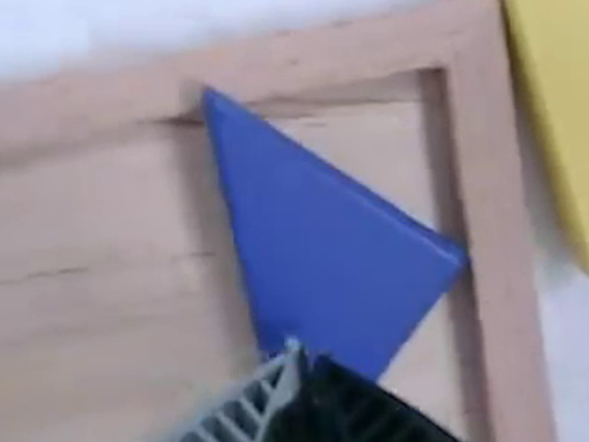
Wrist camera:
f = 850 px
### The spot at (354, 318) — depth in m? No need to be exact. Tell me briefly.
Approximately 0.13 m.

### Please verify whether the lens is less than 0.09 m from the spot at (503, 224). Write 1 for yes and 0 for no.
0

### What's the range from the camera to the spot at (245, 140) in m? No need to be exact. Tell me briefly.
Roughly 0.12 m.

### For this image, determine the depth of the spot at (228, 345). Give it in m. No need to be exact. Answer in a sentence.
It's roughly 0.13 m from the lens.

### What's the distance from my viewpoint to the spot at (91, 279) in m? No need to be exact. Tell me briefly.
0.13 m from the camera.

### Work out how far the spot at (456, 175) is from the spot at (245, 140). Give it in m. No need to be exact. Answer in a sentence.
They're about 0.03 m apart.

### What's the distance from my viewpoint to the spot at (236, 303) in m? No need to be exact. Answer in a sentence.
The camera is 0.13 m from the spot at (236, 303).

